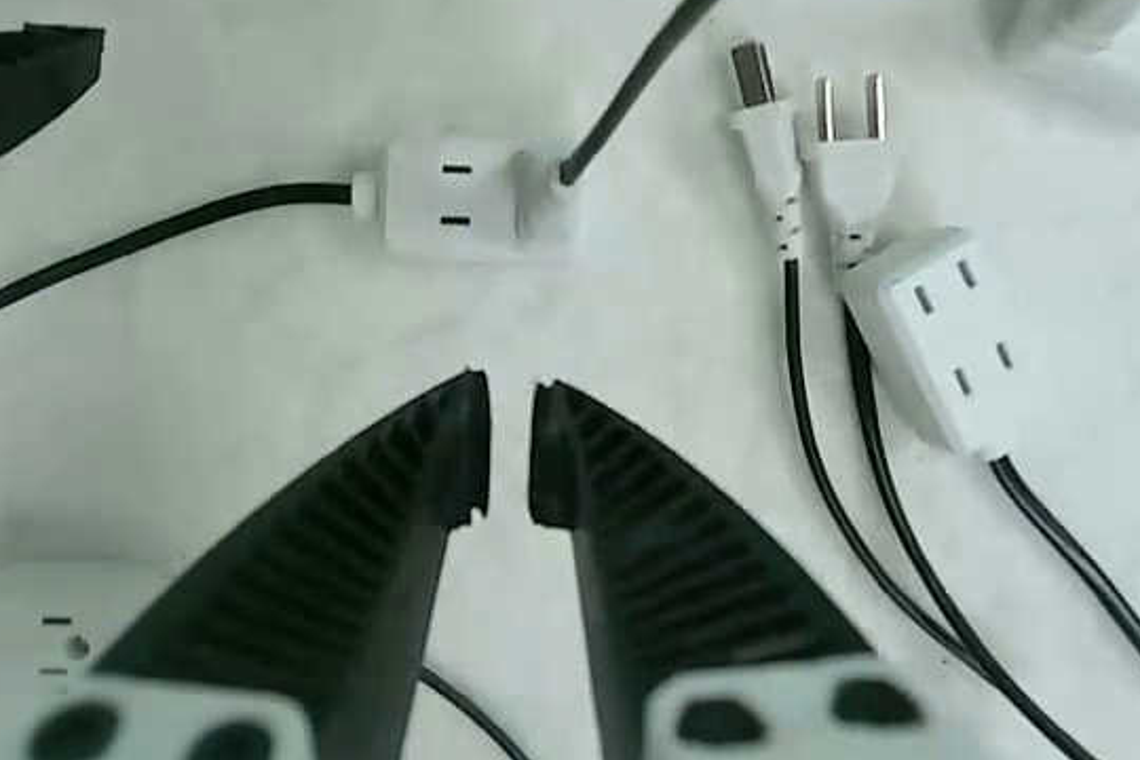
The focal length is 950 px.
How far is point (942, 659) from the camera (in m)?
0.24
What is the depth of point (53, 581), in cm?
23.1
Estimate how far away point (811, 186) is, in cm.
23.2
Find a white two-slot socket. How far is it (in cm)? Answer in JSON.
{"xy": [927, 300], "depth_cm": 21.2}
